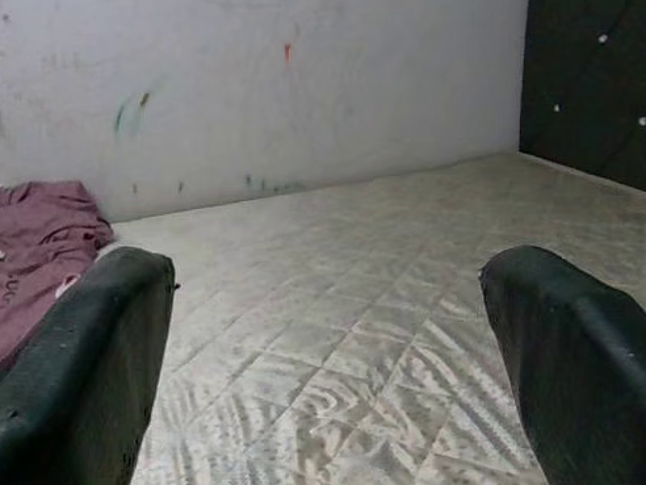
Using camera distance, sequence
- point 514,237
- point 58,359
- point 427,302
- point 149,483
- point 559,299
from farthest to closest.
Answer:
point 514,237, point 427,302, point 149,483, point 559,299, point 58,359

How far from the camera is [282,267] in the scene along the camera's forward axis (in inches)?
40.76

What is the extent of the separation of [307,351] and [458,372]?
21.1 cm

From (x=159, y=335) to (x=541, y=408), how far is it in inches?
2.56

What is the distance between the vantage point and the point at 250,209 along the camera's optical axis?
4.432 feet

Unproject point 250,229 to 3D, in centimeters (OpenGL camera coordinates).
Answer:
(-17.0, 3.1, -122.8)

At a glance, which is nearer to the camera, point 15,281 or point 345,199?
point 15,281

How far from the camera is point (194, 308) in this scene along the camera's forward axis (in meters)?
0.916

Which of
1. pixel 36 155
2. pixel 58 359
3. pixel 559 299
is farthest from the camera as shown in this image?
pixel 36 155

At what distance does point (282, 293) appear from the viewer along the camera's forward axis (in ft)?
3.091

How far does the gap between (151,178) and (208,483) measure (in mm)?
942

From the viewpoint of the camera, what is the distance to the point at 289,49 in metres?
1.347

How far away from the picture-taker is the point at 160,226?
50.75 inches

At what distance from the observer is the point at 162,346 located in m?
0.096

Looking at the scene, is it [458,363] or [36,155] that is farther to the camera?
[36,155]

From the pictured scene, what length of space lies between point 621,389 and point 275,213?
1.263 m

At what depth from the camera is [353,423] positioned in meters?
0.644

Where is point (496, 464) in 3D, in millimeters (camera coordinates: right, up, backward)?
(181, -232, -575)

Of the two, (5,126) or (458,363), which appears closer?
(458,363)

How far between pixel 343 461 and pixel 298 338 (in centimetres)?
24.7

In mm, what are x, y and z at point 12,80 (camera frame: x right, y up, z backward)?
(-717, 373, -1181)

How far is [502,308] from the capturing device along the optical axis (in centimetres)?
10.1

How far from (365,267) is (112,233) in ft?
1.988
